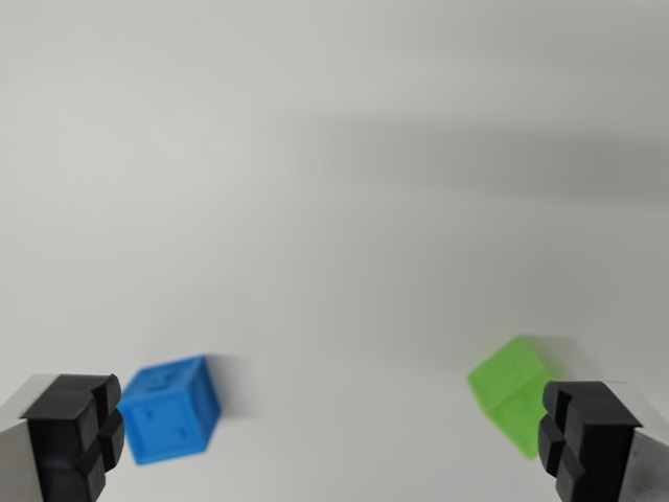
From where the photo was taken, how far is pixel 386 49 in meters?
0.365

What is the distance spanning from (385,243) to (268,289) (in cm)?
9.7

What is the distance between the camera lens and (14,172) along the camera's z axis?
1.271ft

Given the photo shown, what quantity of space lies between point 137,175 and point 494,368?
0.983ft

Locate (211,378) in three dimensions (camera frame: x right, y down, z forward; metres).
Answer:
(-0.105, 0.101, 0.426)

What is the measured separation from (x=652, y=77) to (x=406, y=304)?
234mm

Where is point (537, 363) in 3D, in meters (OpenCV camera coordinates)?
(0.134, 0.076, 0.366)

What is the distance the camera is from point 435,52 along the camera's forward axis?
365 millimetres

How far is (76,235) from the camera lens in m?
0.399

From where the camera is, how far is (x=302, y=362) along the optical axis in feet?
1.385

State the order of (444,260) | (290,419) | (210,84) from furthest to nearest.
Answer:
1. (290,419)
2. (444,260)
3. (210,84)

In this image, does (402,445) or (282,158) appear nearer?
(282,158)

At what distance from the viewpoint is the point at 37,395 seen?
0.097 metres

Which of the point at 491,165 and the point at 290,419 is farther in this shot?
the point at 290,419

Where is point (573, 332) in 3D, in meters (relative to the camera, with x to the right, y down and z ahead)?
(0.179, 0.062, 0.413)

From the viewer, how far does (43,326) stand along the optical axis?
1.367ft

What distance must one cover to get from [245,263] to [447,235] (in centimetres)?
15.4

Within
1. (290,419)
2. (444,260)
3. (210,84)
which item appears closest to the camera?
(210,84)

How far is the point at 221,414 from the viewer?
43.4 cm

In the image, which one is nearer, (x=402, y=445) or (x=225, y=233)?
(x=225, y=233)

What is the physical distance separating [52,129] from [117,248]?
95 millimetres

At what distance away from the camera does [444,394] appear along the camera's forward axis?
427mm

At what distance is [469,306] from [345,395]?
0.402 feet
